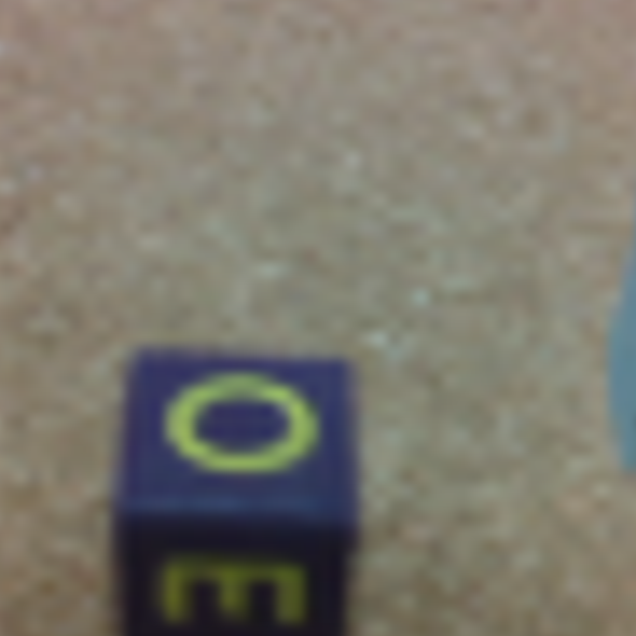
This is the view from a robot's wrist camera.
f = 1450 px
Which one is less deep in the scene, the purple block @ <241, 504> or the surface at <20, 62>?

purple block @ <241, 504>

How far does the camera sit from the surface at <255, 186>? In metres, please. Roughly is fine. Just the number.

0.32

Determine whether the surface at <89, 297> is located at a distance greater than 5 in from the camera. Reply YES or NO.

YES

